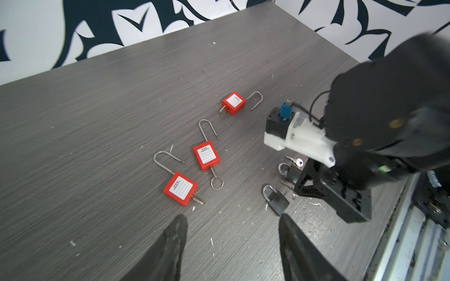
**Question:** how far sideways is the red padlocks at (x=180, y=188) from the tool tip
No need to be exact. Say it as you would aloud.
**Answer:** left: eight centimetres

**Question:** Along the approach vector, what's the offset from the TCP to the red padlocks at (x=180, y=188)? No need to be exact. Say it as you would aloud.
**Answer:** fourteen centimetres

